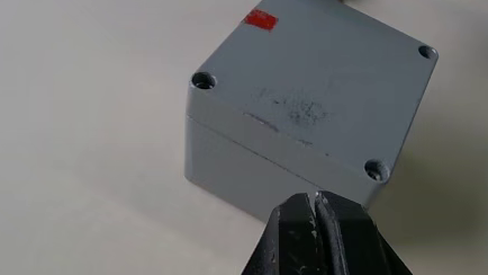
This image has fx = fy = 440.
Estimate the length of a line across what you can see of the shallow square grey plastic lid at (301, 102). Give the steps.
True size ≈ 9.2 cm
Endpoints: (247, 212), (350, 7)
Apparent size = √((350 - 247)² + (212 - 7)²) = 229 px
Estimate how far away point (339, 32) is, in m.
0.170
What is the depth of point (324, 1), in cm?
17.8
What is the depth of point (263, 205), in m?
0.174
